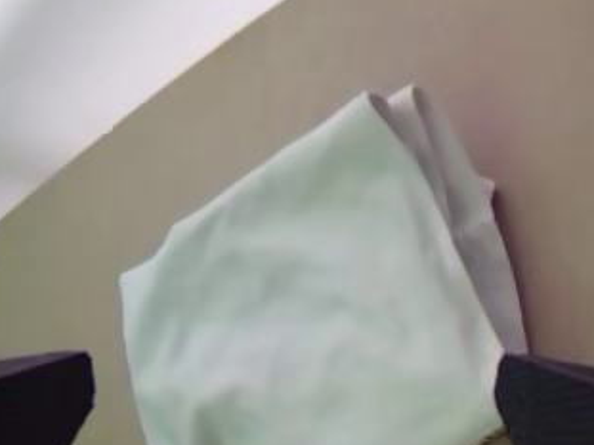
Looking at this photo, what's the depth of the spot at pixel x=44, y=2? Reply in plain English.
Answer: From the viewpoint of this photo, the spot at pixel x=44, y=2 is 53.2 centimetres away.
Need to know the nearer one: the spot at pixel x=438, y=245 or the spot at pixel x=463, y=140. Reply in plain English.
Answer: Of the two, the spot at pixel x=438, y=245 and the spot at pixel x=463, y=140, the one nearest the camera is the spot at pixel x=438, y=245.
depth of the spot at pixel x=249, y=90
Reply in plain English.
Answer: Measured from the camera, the spot at pixel x=249, y=90 is 50.3 centimetres away.
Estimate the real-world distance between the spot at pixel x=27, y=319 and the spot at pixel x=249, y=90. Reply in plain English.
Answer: As the crow flies, the spot at pixel x=27, y=319 to the spot at pixel x=249, y=90 is 42.6 centimetres.
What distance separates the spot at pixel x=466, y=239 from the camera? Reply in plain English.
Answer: The z-distance from the camera to the spot at pixel x=466, y=239 is 32.4 centimetres.
